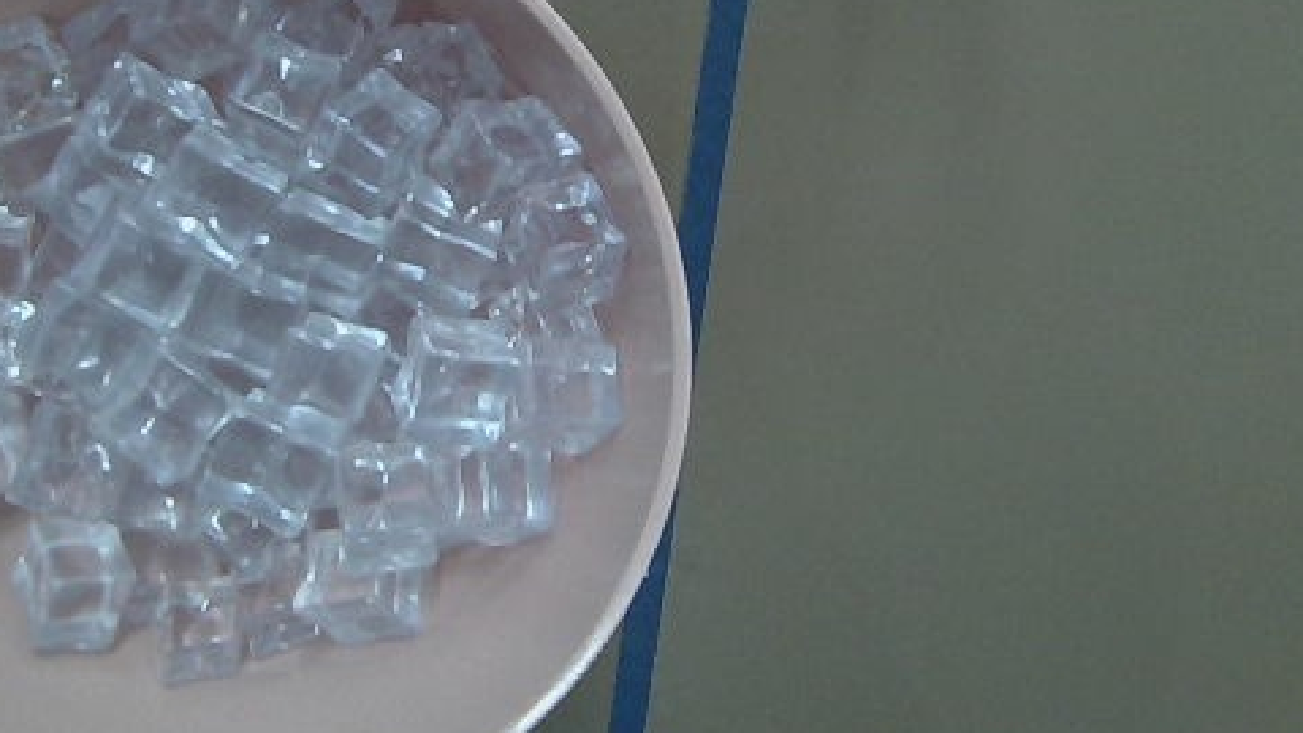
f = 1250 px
the ice at pixel (74, 568) width across: 28 millimetres.
distance camera to the ice at pixel (74, 568): 298 millimetres.
